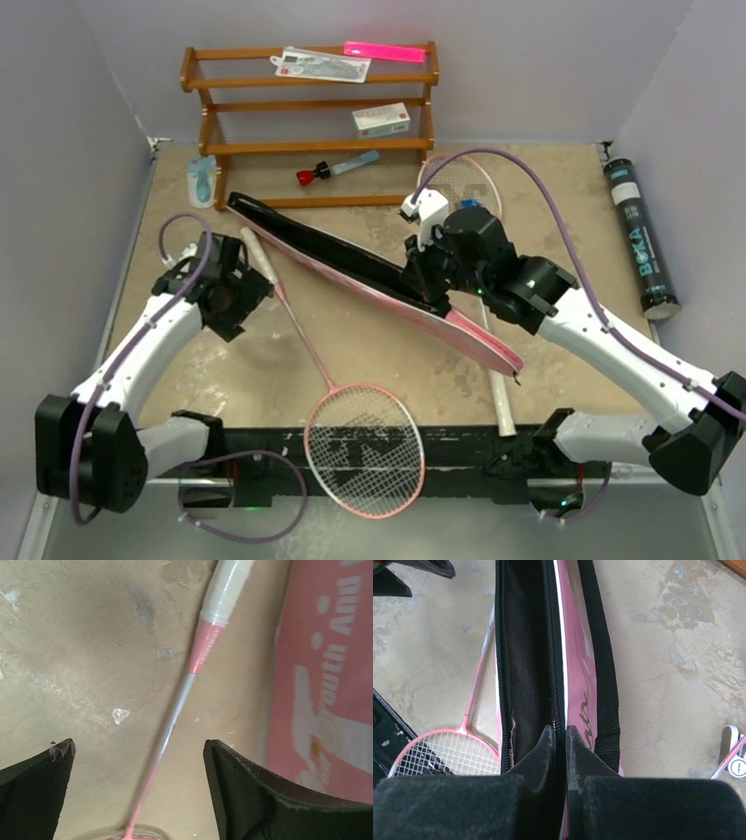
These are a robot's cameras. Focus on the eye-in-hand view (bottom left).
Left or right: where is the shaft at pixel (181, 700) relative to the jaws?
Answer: Right
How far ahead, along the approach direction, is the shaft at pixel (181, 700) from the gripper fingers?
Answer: 87 mm
